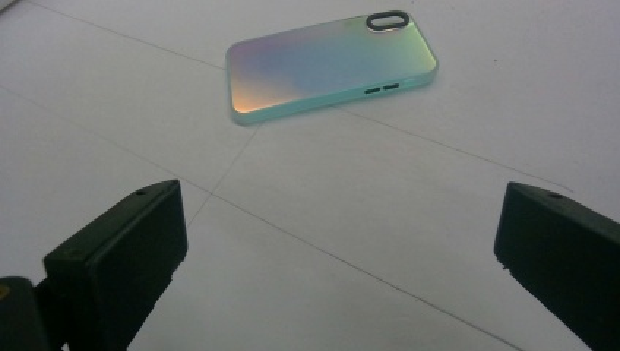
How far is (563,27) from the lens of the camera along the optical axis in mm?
235

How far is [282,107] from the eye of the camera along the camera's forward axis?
22.0cm

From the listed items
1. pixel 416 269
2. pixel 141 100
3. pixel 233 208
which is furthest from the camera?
pixel 141 100

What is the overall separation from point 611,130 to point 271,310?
0.227 meters

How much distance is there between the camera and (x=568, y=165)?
184 mm

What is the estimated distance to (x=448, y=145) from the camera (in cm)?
19.8

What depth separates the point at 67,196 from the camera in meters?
0.211

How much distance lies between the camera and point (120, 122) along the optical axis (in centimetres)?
23.7

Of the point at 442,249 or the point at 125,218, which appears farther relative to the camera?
the point at 442,249

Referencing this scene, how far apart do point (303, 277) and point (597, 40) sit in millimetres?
262

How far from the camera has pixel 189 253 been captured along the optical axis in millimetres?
184

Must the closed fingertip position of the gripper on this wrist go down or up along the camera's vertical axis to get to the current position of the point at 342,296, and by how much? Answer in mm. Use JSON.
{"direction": "down", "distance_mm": 56}

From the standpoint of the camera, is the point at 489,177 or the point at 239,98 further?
the point at 239,98

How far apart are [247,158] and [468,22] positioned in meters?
0.202

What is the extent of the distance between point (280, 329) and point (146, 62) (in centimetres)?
23.7

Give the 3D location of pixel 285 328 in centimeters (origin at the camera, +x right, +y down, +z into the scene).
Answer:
(-1.2, 7.8, 16.0)

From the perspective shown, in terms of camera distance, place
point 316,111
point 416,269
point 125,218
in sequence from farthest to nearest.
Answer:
point 316,111 → point 416,269 → point 125,218

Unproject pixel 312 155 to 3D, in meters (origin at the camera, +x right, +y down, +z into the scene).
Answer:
(0.002, -0.013, 0.206)

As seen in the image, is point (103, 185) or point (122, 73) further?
point (122, 73)

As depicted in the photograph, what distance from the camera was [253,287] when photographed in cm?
17.1

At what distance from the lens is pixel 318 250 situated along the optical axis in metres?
0.177

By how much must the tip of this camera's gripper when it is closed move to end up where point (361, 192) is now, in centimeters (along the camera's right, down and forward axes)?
(2.2, 0.4, 7.8)

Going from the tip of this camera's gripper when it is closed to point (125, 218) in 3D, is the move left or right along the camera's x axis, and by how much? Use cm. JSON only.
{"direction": "left", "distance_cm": 5.0}

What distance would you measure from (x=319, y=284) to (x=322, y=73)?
0.147m

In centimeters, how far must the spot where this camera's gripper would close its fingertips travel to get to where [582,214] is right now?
6.7

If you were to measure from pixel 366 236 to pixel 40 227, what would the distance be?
206 millimetres

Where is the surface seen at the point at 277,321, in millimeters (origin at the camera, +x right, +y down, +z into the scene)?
(-17, 75, 162)
